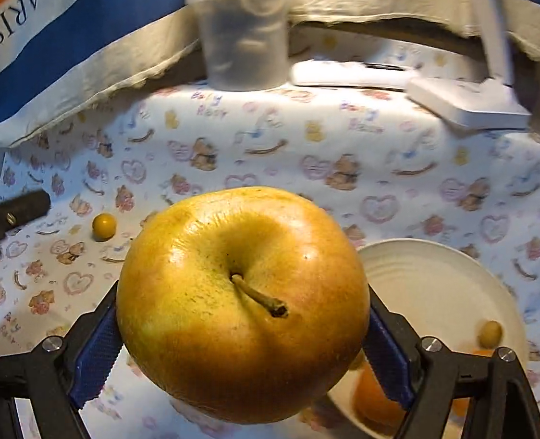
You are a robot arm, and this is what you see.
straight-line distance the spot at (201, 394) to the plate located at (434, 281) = 24 cm
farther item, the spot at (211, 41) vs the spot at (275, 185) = The spot at (275, 185)
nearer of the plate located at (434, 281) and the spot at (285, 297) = The spot at (285, 297)
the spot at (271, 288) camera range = 8 cm
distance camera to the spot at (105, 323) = 8 cm
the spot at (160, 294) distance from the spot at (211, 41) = 23 cm
